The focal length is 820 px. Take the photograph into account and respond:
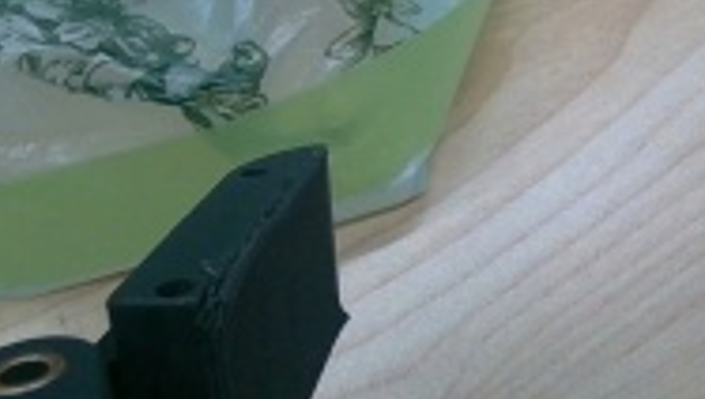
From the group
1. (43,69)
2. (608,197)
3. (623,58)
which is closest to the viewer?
(43,69)

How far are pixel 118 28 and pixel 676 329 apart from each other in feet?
0.39

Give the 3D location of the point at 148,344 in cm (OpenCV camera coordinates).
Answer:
(-1.7, 1.3, 7.6)

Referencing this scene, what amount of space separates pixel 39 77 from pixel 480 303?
0.09m

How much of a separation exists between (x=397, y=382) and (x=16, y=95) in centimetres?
8.3

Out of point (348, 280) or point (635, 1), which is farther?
point (635, 1)

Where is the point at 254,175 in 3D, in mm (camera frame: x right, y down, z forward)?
(-11, -3, 105)

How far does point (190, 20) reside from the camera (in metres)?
0.16

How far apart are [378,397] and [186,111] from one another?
63 mm

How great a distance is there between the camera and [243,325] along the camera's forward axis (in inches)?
3.16

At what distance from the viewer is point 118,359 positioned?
3.07 inches

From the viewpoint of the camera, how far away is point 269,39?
0.16 m

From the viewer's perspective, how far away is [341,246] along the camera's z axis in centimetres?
17.8

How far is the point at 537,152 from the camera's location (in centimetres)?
18.3

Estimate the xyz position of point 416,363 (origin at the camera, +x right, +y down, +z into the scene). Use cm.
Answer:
(1.3, 3.2, 16.0)

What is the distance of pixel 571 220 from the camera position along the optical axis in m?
0.17

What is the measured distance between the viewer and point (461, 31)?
0.608ft

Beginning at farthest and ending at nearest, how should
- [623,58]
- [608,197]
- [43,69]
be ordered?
[623,58] > [608,197] > [43,69]

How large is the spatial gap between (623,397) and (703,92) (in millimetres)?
80

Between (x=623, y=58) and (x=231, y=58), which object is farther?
(x=623, y=58)

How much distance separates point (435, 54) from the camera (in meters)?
0.18

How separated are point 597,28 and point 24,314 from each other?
0.14 meters

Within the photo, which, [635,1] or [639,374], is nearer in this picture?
[639,374]
